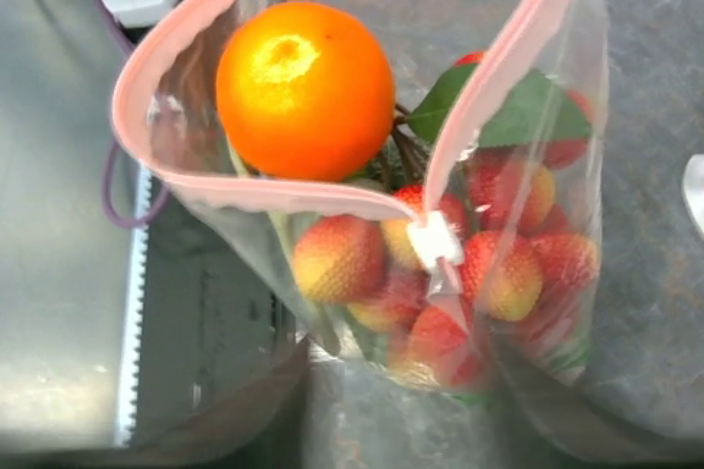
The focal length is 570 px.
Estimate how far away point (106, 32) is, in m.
0.61
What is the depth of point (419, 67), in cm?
54.8
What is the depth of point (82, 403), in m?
0.46
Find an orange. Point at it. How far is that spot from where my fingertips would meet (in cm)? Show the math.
Where the fingertips would meet: pixel (404, 331), depth: about 14.9 cm
Orange: pixel (303, 78), depth: about 21.6 cm
Forward = object depth - fingertip depth = 21.6 - 14.9 = 6.7 cm
Right of the fingertips: about -3.9 cm
Down from the fingertips: about -8.7 cm
Straight-line distance = sqrt(forward^2 + right^2 + down^2) = sqrt(6.7^2 + (-3.9)^2 + (-8.7)^2) = 11.7 cm
